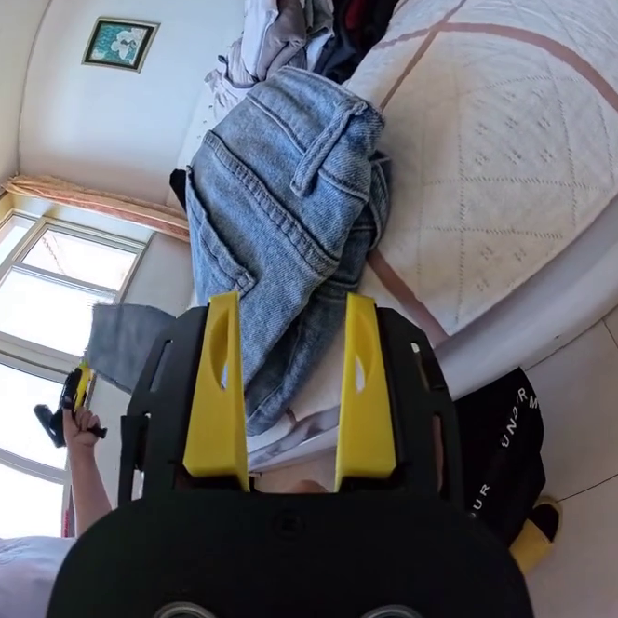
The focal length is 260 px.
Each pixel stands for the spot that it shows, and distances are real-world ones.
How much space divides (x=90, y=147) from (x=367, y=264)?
2637 mm

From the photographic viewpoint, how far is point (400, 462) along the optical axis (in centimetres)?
5.9

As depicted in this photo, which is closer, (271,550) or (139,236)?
(271,550)

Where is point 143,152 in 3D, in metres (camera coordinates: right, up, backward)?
(-1.331, 1.327, -1.694)

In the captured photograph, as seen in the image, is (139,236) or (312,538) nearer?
(312,538)

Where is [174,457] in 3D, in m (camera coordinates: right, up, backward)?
(-0.035, -0.038, -0.056)

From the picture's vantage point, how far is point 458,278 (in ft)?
0.488

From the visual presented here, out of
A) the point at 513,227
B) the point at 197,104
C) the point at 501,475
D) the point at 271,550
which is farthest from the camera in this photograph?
the point at 197,104

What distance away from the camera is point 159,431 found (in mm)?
61

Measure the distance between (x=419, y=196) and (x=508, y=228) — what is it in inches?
2.38

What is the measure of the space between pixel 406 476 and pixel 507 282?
13.3cm

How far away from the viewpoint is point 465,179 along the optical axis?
0.130m

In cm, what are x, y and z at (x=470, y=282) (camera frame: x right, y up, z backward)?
(9.9, 1.8, -14.5)

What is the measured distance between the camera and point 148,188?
1916 millimetres

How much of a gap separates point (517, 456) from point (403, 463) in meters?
0.295

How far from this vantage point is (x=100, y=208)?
1.634 meters

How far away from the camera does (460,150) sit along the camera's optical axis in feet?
0.424

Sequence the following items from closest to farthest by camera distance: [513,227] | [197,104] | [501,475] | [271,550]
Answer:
1. [271,550]
2. [513,227]
3. [501,475]
4. [197,104]

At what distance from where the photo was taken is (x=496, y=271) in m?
0.133

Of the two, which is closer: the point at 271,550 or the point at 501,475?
the point at 271,550

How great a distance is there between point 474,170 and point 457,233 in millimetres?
39

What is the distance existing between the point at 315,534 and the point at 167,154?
247.6cm

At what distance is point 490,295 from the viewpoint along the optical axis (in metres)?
0.139
